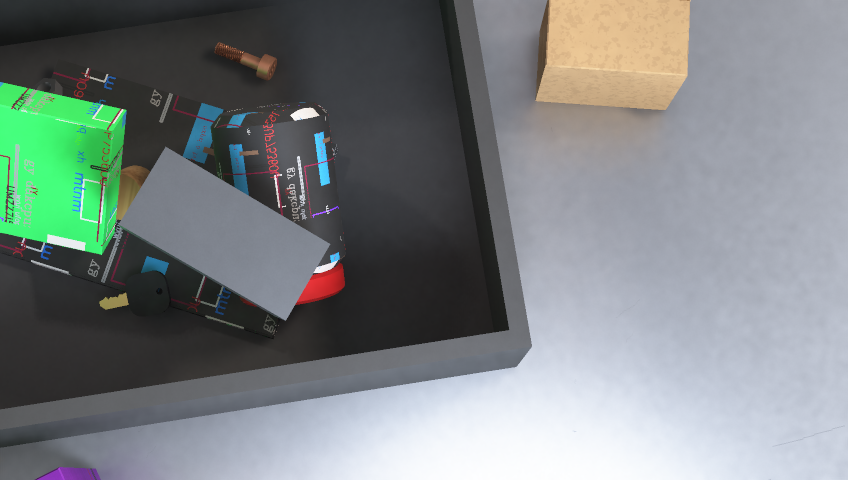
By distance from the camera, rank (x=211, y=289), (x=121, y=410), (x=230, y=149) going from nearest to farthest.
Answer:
(x=121, y=410)
(x=230, y=149)
(x=211, y=289)

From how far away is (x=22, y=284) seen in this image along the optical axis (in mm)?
801

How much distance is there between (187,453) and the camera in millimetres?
785

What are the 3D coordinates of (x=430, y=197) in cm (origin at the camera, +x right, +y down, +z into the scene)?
(0.4, -2.6, 81.0)

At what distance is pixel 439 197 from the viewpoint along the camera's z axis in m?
0.81

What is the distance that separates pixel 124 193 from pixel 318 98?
13.6cm

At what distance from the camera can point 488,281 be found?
0.78 meters

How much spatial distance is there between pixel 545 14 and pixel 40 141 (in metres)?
0.30

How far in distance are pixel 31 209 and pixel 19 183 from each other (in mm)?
17

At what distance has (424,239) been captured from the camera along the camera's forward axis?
2.641 ft

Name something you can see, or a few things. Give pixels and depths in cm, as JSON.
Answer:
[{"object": "block", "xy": [224, 234], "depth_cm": 66.3}, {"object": "box", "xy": [613, 52], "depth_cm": 75.5}]

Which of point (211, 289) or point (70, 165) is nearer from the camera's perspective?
point (70, 165)

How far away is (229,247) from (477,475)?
0.731 feet

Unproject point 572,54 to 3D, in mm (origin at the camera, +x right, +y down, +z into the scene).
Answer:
(86, -107, 755)

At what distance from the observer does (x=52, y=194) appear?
2.416 feet

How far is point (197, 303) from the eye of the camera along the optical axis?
78.8cm

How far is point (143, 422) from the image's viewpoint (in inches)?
30.17

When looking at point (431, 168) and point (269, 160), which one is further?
point (431, 168)
